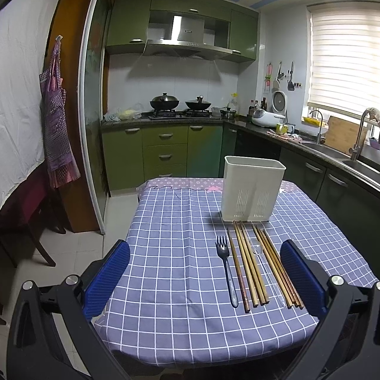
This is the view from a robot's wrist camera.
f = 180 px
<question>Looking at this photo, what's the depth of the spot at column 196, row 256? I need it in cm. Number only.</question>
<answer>35.7</answer>
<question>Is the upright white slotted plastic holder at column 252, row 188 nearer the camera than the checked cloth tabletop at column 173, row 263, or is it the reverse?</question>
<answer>checked cloth tabletop</answer>
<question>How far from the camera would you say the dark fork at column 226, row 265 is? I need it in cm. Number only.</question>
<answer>33.5</answer>
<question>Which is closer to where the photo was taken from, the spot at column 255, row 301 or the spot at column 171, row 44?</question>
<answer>spot at column 255, row 301</answer>
